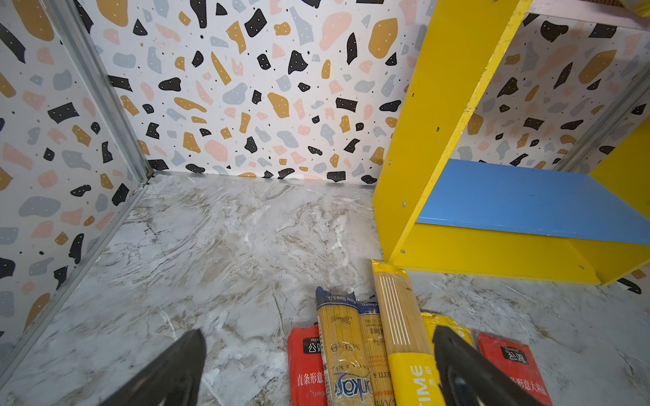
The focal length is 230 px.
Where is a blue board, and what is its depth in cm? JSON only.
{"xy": [484, 196], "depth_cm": 44.0}
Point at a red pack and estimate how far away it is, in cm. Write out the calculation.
Location: (305, 361)
Endpoints: (289, 367), (322, 365)
Size in the image = √((322 - 289)² + (367 - 365)²) = 33 px
Actual size ≈ 4.7 cm
Distance = focal length × actual size / size in the image = 230 × 4.7 / 33 = 32.8 cm
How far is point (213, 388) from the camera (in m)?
0.315
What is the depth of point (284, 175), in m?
0.668
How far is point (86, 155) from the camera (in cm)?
46.9
